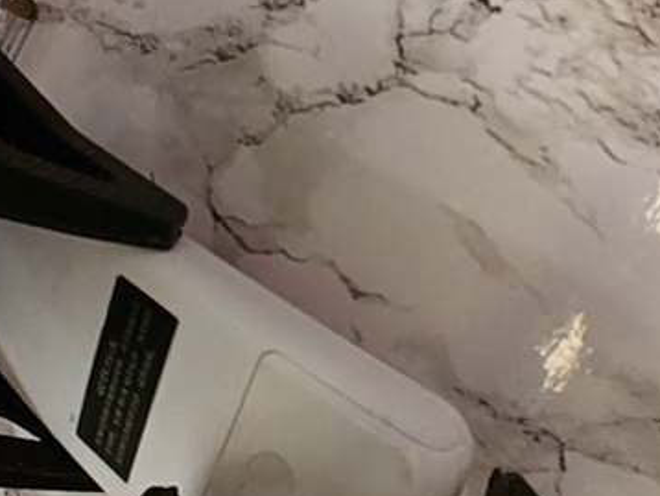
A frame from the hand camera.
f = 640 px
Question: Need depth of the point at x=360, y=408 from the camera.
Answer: 9cm.

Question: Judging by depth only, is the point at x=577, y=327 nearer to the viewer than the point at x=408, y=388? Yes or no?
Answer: No.

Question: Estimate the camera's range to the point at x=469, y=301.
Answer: 13cm.

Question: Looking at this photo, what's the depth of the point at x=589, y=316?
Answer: 12cm.

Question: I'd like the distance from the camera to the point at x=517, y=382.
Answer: 13cm.

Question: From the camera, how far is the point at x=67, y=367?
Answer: 12cm.

